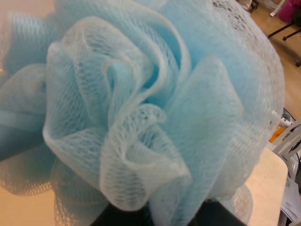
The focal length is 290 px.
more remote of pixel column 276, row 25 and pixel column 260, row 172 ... Pixel column 276, row 25
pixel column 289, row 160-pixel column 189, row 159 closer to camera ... Pixel column 189, row 159
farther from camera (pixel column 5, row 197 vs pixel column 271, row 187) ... Pixel column 271, row 187
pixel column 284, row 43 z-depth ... 333.8 cm
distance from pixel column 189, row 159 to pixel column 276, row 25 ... 380.0 cm
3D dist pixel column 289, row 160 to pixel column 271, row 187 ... 52.6 cm
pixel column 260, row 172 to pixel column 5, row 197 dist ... 50.6 cm
